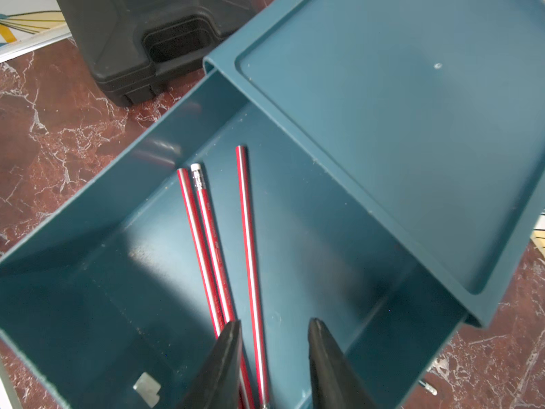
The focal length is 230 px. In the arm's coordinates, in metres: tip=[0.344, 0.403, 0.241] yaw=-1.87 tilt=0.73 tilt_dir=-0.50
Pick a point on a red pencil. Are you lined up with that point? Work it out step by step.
Red pencil: pixel (242, 161)
Going straight down, the gripper lands at: (256, 303)
Offset right in the picture ≈ -0.015 m
Offset up in the picture ≈ 0.097 m
Picture right, in the arm's axes = (cos(yaw), sin(yaw)) = (cos(-1.87), sin(-1.87)) = (-0.295, -0.956)
Picture up, in the arm's axes = (-sin(yaw), cos(yaw)) = (0.956, -0.295)
Move = offset right × picture right + offset up × picture up = -0.015 × (-0.295, -0.956) + 0.097 × (0.956, -0.295) = (0.097, -0.014) m
Goal = tip + move = (0.344, 0.403) + (0.097, -0.014) = (0.441, 0.389) m
Distance to move = √(0.097² + (-0.014)²) = 0.098 m
Lined up (within 0.02 m)? 0.098 ≥ 0.02, so no
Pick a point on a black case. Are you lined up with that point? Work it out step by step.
Black case: pixel (144, 41)
Going straight down, the gripper lands at: (256, 303)
Offset right in the picture ≈ -0.145 m
Offset up in the picture ≈ 0.284 m
Picture right, in the arm's axes = (cos(yaw), sin(yaw)) = (cos(-1.87), sin(-1.87)) = (-0.295, -0.956)
Picture up, in the arm's axes = (-sin(yaw), cos(yaw)) = (0.956, -0.295)
Move = offset right × picture right + offset up × picture up = -0.145 × (-0.295, -0.956) + 0.284 × (0.956, -0.295) = (0.314, 0.055) m
Goal = tip + move = (0.344, 0.403) + (0.314, 0.055) = (0.658, 0.458) m
Distance to move = √(0.314² + 0.055²) = 0.319 m
Lined up (within 0.02 m)? 0.319 ≥ 0.02, so no
